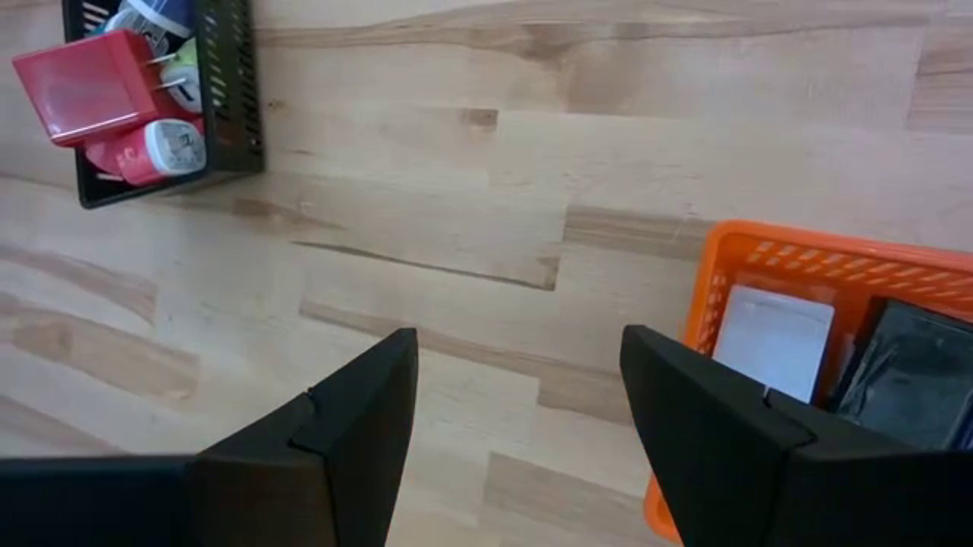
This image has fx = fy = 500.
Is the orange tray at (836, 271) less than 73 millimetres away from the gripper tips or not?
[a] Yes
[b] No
[b] No

